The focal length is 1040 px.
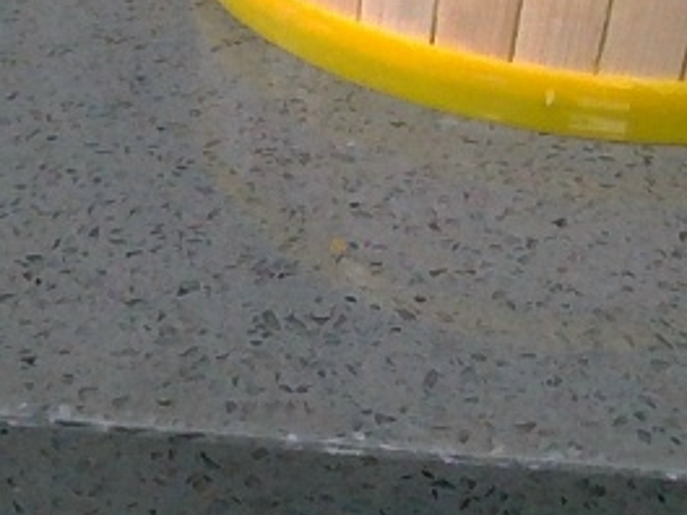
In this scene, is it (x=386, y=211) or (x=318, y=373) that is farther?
(x=386, y=211)

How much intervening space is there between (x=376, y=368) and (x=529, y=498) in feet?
0.098

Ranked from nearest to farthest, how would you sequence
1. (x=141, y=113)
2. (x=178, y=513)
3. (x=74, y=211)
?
1. (x=178, y=513)
2. (x=74, y=211)
3. (x=141, y=113)

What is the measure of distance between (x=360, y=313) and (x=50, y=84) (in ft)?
0.321

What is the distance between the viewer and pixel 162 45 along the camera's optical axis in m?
0.246

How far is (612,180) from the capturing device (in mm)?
214

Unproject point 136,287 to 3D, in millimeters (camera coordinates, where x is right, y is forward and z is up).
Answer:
(-35, 177, -5)

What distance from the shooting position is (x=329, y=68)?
24.0 centimetres

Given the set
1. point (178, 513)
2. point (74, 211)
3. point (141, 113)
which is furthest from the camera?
point (141, 113)

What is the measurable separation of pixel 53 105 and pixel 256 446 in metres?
0.103

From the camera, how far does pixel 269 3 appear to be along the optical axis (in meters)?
0.244

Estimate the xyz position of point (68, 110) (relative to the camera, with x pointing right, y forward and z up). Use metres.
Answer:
(-0.059, 0.220, 0.032)

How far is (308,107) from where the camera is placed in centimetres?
22.7

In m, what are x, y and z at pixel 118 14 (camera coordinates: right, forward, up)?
(-0.058, 0.259, 0.062)

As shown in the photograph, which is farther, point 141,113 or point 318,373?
point 141,113

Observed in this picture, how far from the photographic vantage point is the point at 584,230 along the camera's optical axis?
0.656 feet

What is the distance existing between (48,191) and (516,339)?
0.300 ft

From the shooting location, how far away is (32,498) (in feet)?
0.532

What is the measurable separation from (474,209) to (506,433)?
5.6cm

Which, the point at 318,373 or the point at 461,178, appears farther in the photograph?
the point at 461,178

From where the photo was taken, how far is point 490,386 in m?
0.166

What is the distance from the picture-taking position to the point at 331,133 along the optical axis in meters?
0.220

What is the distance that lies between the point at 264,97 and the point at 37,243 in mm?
68
